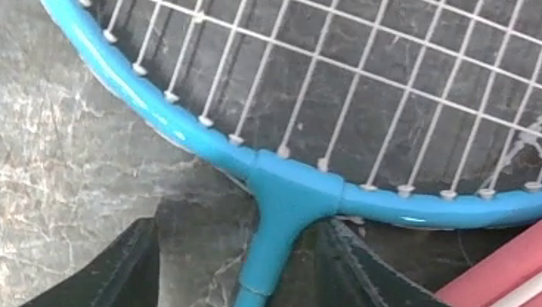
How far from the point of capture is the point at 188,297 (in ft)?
0.51

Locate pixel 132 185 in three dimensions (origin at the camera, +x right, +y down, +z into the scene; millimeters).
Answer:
(-33, 8, 152)

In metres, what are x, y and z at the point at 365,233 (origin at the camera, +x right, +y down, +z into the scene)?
(0.022, 0.019, 0.153)

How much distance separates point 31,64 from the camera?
0.482 ft

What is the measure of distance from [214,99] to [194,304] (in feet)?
0.17

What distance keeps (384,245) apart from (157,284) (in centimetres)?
5.6

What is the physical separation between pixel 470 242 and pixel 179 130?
74 millimetres

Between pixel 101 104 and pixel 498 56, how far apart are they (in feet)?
0.30

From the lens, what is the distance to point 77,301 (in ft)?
0.30

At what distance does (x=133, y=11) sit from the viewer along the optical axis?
145 millimetres

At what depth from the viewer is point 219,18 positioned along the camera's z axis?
0.14 m

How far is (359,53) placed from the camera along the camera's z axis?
14.6 cm

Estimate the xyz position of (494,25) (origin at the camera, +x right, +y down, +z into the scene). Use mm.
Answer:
(49, -28, 144)

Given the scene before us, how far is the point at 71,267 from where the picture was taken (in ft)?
0.51

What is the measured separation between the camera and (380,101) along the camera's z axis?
5.80 inches

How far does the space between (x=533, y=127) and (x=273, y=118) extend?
0.06m

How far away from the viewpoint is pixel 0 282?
157 millimetres

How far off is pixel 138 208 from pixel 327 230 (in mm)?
48
